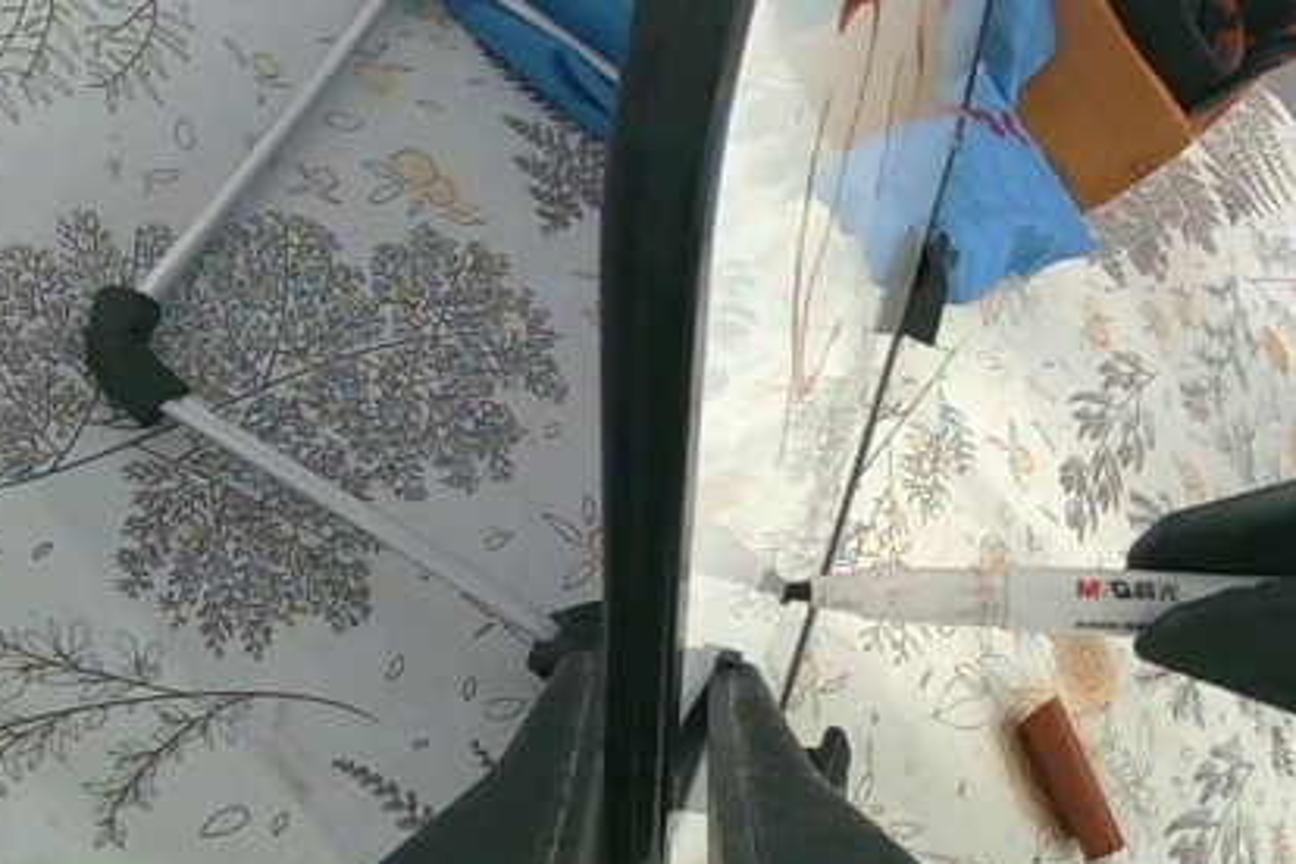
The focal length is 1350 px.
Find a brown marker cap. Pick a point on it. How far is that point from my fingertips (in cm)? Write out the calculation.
Where the fingertips would meet: pixel (665, 684), depth ≈ 14.9 cm
Brown marker cap: pixel (1053, 749), depth ≈ 35.3 cm
Ahead = object depth - fingertip depth = 35.3 - 14.9 = 20.4 cm
Right of the fingertips ≈ 9.9 cm
Down from the fingertips ≈ 4.3 cm
Straight-line distance = √(ahead² + right² + down²) = √(20.4² + 9.9² + 4.3²) = 23.1 cm
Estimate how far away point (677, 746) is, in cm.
12.2
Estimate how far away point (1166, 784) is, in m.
0.393
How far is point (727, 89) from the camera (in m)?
0.087
